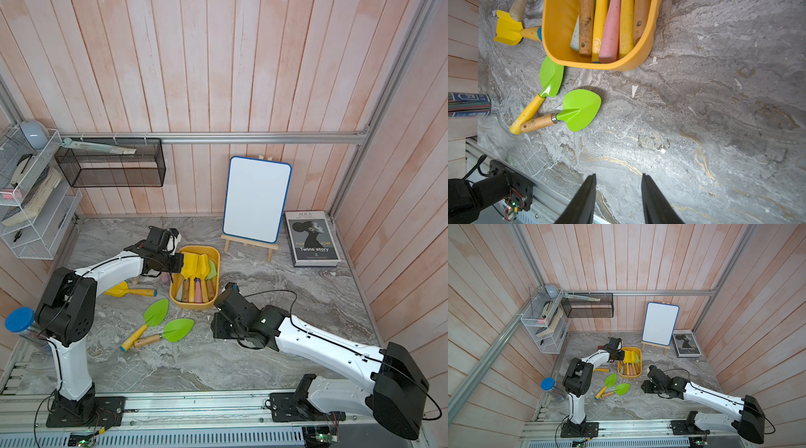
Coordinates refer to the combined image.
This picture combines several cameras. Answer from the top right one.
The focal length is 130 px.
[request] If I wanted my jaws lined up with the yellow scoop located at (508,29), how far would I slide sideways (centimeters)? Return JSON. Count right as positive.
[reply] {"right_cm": -28.2}
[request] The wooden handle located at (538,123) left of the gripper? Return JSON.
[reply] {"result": true}
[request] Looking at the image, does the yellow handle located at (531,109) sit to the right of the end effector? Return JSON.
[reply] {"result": false}
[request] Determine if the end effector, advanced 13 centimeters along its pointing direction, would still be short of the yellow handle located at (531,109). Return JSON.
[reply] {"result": true}
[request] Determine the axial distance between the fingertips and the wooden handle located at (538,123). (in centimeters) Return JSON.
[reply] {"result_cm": 15.4}
